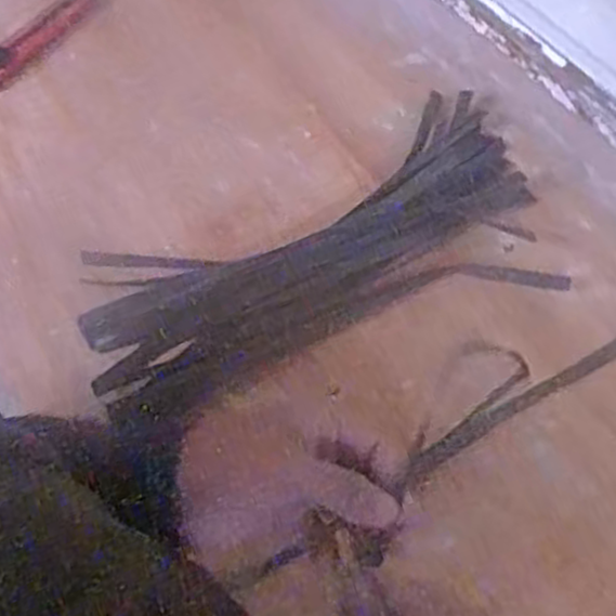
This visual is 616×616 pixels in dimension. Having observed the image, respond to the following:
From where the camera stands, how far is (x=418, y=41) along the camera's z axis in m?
0.672

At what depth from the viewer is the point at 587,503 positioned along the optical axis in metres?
0.549

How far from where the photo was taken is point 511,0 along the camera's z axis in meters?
0.627

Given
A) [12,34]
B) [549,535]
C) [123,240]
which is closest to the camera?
[549,535]

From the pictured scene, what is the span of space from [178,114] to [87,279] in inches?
6.16

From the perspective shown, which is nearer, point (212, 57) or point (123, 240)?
point (123, 240)

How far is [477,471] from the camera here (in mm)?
549

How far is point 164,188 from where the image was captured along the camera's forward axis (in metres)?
0.621

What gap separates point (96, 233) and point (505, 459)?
32.4 centimetres

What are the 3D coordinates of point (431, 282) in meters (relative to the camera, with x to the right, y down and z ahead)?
(0.085, -0.020, 0.587)

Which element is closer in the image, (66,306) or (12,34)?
(66,306)

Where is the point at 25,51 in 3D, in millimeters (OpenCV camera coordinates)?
(-239, -216, 662)

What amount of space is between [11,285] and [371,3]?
381 mm

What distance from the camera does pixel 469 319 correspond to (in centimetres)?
58.3

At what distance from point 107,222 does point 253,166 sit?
0.119m

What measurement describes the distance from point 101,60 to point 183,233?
184 mm

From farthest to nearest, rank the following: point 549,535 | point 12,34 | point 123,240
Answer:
point 12,34
point 123,240
point 549,535

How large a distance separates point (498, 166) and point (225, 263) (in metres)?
0.214

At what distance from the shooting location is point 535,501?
1.798 ft

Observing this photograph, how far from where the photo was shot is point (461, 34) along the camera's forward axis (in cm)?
68.0

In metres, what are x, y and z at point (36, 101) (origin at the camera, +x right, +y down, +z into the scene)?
(-0.224, -0.170, 0.650)

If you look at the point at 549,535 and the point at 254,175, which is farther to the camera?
the point at 254,175

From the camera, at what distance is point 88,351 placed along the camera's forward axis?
22.62 inches
